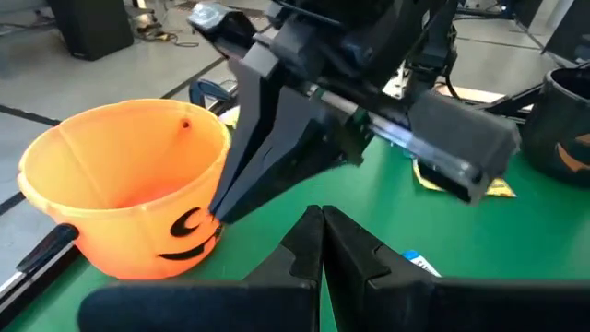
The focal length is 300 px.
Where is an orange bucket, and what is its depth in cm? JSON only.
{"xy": [122, 167], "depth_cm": 35.8}
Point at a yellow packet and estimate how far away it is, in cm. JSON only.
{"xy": [499, 190], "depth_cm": 44.6}
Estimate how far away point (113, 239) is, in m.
0.233
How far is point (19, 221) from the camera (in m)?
1.398
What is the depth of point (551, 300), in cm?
3.5
